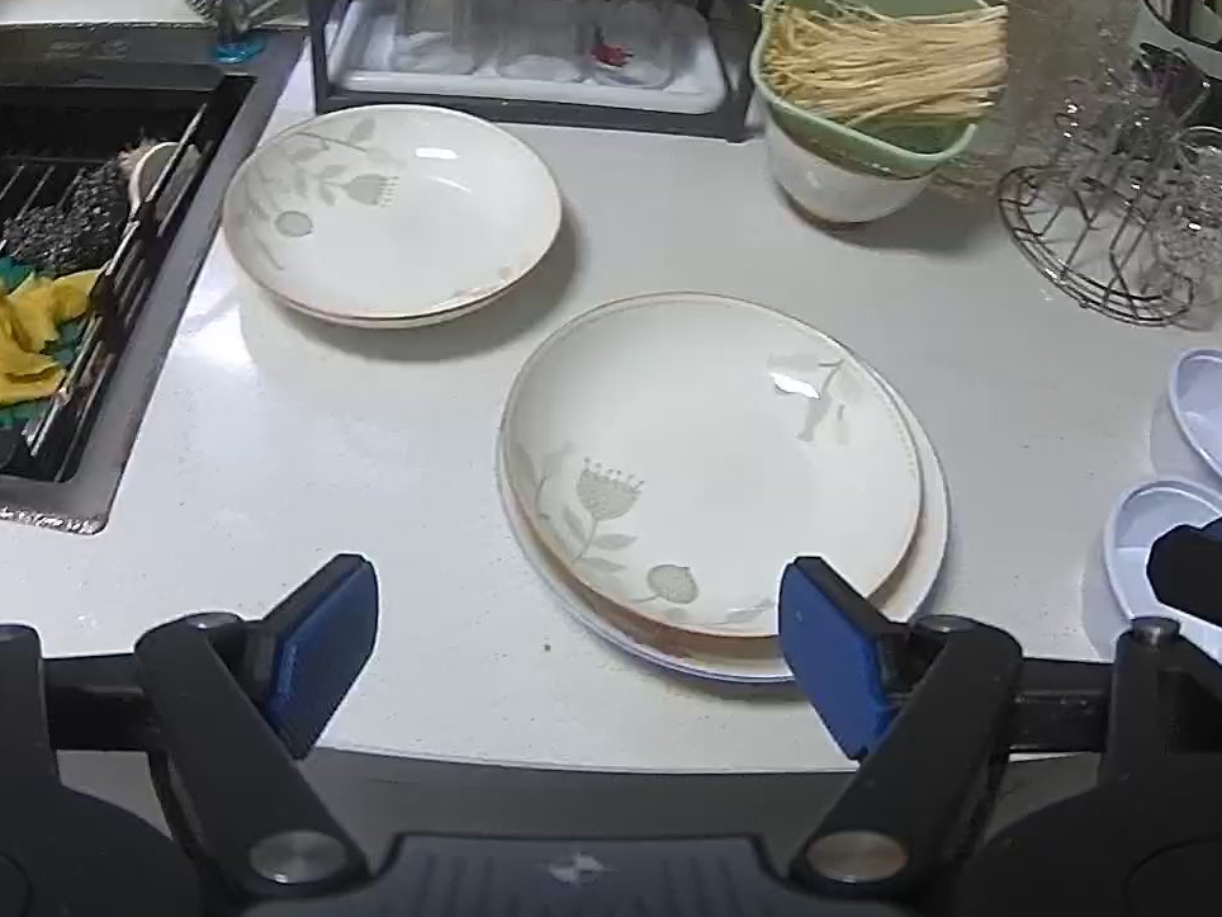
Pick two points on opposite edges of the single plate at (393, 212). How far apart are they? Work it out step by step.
Actual size ≈ 18.2 cm
Opposite edges: (223, 217), (564, 217)
Size in the image = 564 - 223 = 341 px
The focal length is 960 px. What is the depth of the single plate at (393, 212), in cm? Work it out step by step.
Depth = focal length × actual size / size in the image = 960 × 18.2 / 341 = 51.2 cm
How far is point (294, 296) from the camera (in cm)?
46.6
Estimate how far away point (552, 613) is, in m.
0.379
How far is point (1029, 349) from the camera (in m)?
0.524
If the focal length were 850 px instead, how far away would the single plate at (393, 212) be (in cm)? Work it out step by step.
Depth = focal length × actual size / size in the image = 850 × 18.2 / 341 = 45.4 cm
